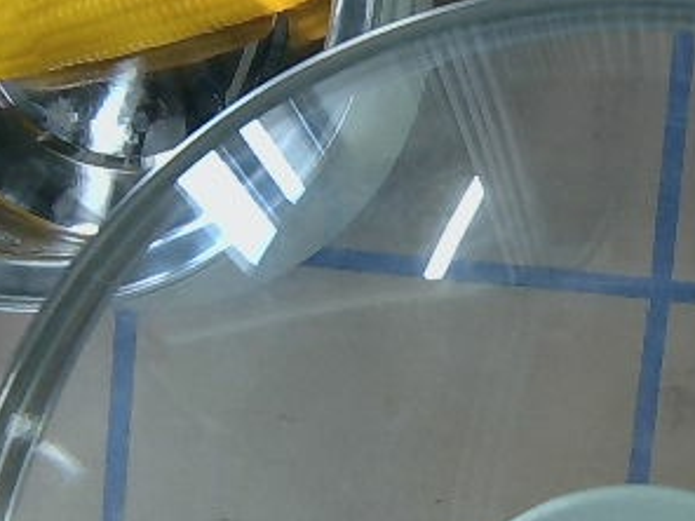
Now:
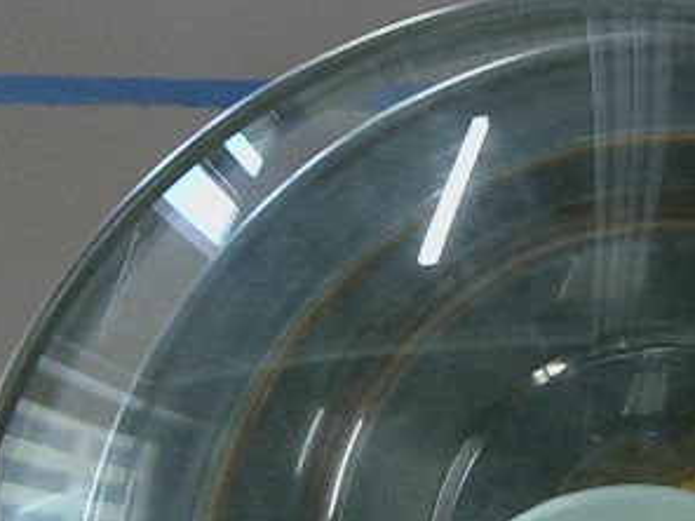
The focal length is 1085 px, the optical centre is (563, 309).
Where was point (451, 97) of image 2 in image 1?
out of view
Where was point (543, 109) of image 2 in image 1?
out of view
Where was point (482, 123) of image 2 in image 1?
out of view
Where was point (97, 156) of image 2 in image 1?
out of view
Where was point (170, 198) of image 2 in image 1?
out of view
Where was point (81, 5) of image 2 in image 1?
out of view
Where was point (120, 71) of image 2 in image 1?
out of view
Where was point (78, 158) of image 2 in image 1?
out of view
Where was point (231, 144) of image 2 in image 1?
out of view
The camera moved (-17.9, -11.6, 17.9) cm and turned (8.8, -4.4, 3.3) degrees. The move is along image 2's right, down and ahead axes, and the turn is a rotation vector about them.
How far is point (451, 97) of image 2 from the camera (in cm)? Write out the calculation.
In image 1: out of view, so can't triangulate
Estimated depth ≈ 22.7 cm
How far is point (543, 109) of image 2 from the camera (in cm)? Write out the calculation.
In image 1: out of view, so can't triangulate
Estimated depth ≈ 23.1 cm
